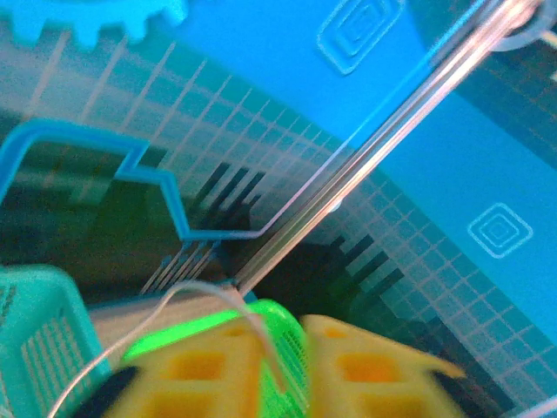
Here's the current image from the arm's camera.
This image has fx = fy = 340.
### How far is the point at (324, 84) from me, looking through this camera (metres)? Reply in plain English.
From where the picture was taken, the point at (324, 84) is about 0.452 metres away.

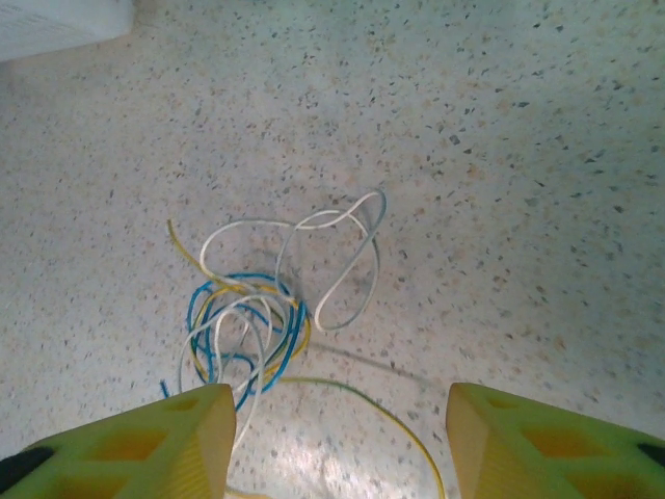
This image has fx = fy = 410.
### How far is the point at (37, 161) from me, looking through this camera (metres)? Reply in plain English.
From where the picture was taken, the point at (37, 161) is about 0.317 metres away.

